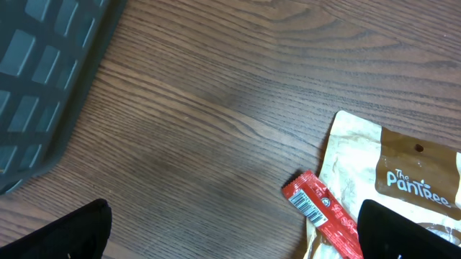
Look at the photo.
[INFO] end effector to the red stick packet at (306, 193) axial: 3.5 in
[INFO] the brown snack pouch at (385, 166) lateral offset from jaws: 5.2 in right
[INFO] forward gripper travel left to the brown snack pouch at (385, 166): 3.8 in
[INFO] required lateral move for the red stick packet: right
